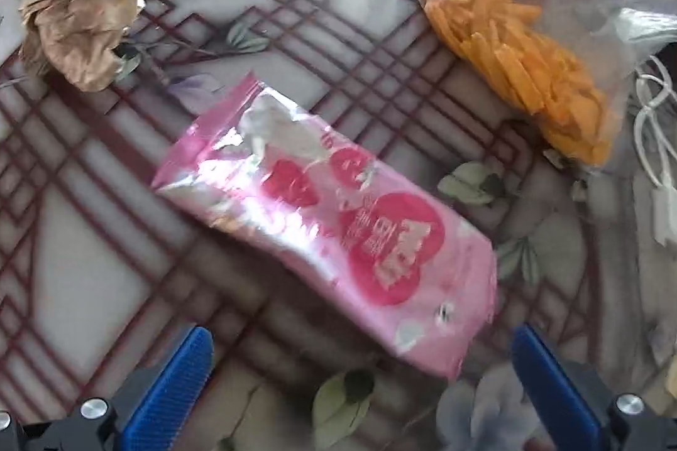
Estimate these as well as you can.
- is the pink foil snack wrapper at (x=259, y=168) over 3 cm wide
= yes
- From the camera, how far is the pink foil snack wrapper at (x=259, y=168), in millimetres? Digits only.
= 161
